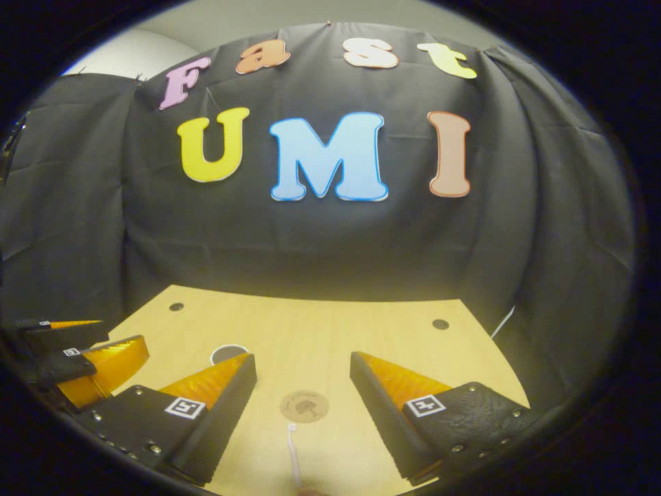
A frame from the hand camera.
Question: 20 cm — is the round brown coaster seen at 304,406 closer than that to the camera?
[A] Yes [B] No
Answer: B

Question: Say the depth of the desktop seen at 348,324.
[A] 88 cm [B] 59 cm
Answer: B

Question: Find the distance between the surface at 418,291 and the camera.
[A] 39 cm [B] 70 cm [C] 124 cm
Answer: B

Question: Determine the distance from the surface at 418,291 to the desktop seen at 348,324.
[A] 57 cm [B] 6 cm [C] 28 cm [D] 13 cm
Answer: C

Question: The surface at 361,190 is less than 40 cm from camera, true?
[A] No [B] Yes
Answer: A

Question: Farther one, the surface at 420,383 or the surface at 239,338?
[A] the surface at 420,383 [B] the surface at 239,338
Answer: B

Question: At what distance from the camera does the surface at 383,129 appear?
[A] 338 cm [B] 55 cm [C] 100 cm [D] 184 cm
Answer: B

